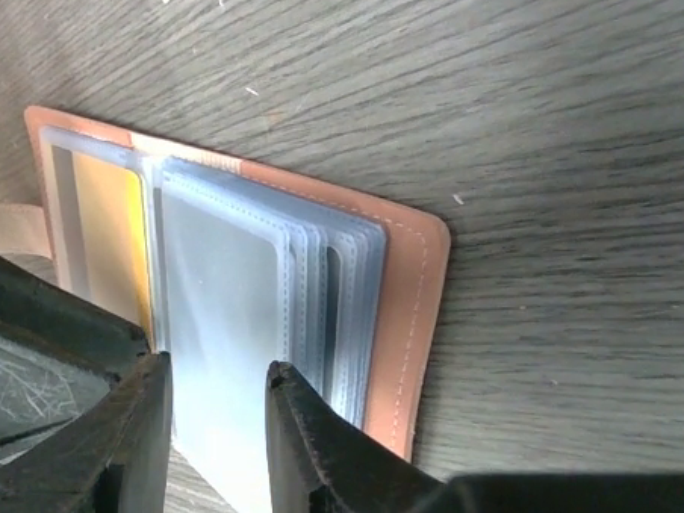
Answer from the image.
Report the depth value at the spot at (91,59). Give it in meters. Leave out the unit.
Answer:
0.192
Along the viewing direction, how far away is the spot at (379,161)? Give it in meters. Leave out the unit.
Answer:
0.141
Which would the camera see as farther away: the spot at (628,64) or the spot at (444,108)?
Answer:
spot at (444,108)
